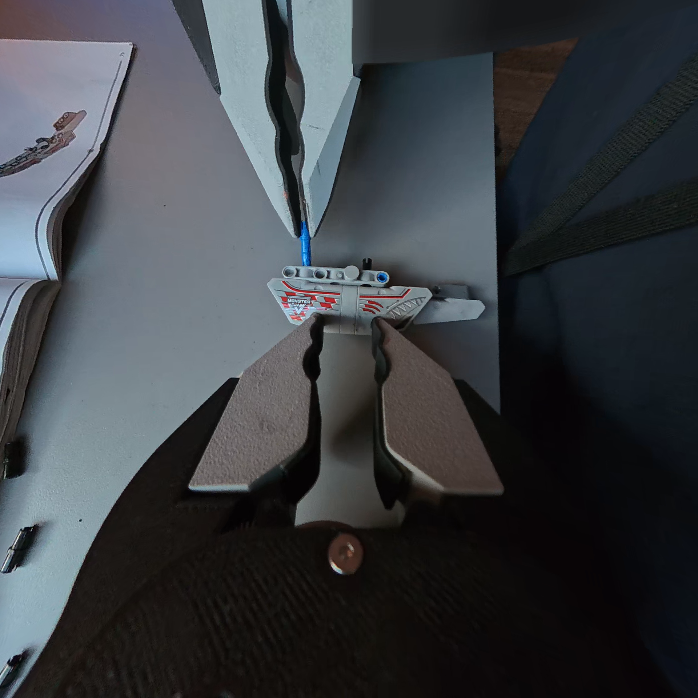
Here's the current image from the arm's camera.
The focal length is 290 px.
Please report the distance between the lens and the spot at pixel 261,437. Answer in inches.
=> Roughly 2.9 inches
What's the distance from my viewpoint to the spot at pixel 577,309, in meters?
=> Roughly 0.132 meters
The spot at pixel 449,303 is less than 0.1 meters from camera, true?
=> No
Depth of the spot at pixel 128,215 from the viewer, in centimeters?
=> Roughly 17.6 centimeters
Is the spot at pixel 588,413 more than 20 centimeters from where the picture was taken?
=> No
